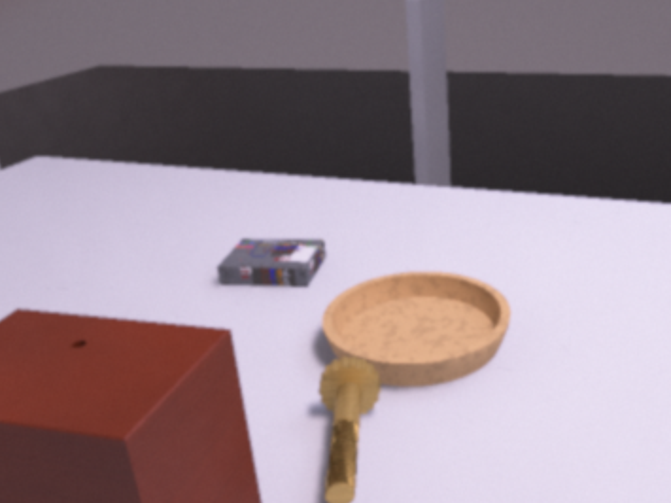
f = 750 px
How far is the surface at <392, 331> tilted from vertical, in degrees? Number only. 90
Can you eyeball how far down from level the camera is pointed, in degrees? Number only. 24
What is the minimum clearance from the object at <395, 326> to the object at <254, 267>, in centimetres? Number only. 4.0
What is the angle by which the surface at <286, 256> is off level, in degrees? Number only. 0
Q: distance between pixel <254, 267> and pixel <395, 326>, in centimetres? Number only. 9.6
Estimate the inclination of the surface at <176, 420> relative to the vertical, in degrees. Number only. 0
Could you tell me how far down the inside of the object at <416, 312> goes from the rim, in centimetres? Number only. 1.1
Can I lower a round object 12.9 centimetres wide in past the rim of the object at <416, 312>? No
